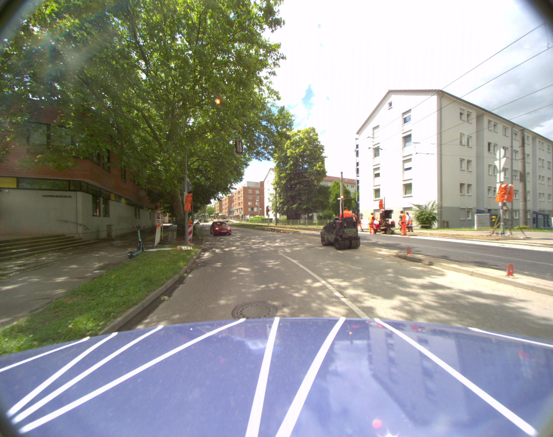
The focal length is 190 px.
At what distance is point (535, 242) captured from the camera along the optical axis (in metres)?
10.1

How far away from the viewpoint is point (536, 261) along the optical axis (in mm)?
6503

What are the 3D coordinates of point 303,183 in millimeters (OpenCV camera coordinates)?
(5427, -7787, 40373)

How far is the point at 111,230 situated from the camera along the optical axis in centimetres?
1473

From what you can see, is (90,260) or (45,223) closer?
(90,260)

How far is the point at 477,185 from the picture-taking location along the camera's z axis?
24.1 metres

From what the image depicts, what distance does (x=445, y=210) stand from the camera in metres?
20.0

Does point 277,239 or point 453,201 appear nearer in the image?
point 277,239

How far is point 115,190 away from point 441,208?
30742mm

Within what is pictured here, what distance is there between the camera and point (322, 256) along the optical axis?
331 inches

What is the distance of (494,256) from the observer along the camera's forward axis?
23.8ft

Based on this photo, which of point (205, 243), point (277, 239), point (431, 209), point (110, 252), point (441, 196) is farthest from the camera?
point (441, 196)

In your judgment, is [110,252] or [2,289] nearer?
[2,289]

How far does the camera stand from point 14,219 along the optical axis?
36.4 ft

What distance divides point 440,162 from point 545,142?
104ft

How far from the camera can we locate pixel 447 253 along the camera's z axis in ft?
26.7

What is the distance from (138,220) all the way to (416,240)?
32225 millimetres

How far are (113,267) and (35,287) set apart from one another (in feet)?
6.44

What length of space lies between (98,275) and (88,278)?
30cm

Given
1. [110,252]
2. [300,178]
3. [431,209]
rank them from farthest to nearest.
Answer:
[300,178] > [431,209] > [110,252]

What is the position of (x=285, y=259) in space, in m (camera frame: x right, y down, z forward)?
(0.33, 1.62, 8.12)

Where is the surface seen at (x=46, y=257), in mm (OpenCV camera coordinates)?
(-9949, 1580, 8358)

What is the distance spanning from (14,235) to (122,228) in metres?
9.53
